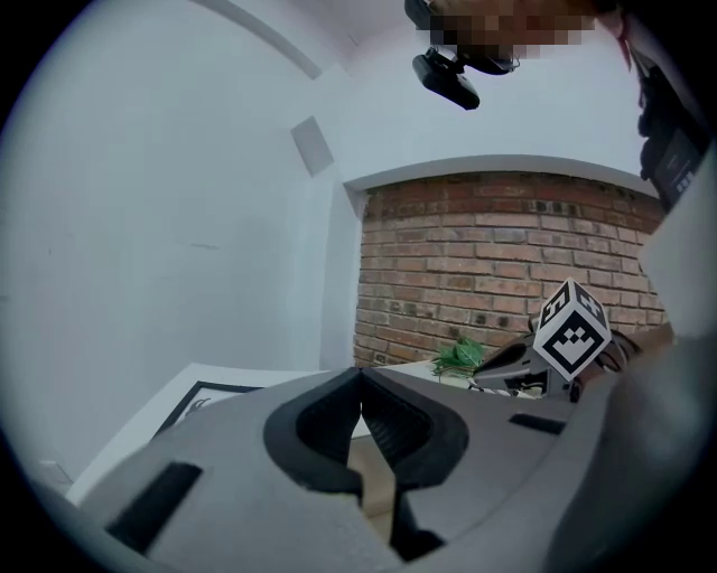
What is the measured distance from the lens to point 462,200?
0.543 metres

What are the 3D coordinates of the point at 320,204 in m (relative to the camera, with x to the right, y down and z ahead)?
(-0.154, -0.332, 0.650)

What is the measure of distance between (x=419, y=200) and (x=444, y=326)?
50.7 centimetres

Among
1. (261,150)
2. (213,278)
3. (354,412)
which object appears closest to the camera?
(354,412)

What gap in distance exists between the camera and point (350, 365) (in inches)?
30.70

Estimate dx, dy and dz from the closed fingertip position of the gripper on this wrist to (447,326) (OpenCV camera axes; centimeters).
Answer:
(31.3, 9.8, 44.9)

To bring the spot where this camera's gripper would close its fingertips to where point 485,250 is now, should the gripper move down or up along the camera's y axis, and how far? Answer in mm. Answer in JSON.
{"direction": "up", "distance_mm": 173}

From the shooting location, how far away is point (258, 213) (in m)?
0.523

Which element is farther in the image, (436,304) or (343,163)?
(343,163)

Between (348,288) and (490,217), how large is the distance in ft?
2.053

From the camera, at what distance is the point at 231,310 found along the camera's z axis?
46.8cm

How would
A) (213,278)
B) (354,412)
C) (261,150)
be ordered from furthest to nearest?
1. (261,150)
2. (213,278)
3. (354,412)

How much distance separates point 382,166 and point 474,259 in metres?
0.479

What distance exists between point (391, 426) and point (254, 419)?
0.211 ft

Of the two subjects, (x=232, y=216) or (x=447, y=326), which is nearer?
(x=232, y=216)

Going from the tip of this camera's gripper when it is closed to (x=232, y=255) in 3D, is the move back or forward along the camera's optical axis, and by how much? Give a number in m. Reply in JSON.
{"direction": "forward", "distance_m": 0.356}

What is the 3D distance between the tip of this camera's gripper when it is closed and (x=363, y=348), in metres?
0.679

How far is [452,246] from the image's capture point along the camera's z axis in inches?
22.22

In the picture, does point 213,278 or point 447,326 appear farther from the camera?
point 447,326

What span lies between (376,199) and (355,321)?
23.00 inches

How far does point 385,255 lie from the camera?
70.9cm

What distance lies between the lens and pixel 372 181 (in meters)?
0.643

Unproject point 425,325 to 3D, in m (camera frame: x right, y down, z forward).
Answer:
(0.252, 0.154, 0.603)

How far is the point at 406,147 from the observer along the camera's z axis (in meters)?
0.505

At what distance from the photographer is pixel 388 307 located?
0.690 meters

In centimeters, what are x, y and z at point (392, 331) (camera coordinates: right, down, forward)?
(14.1, 19.6, 67.3)

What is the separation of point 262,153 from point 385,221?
57.1 cm
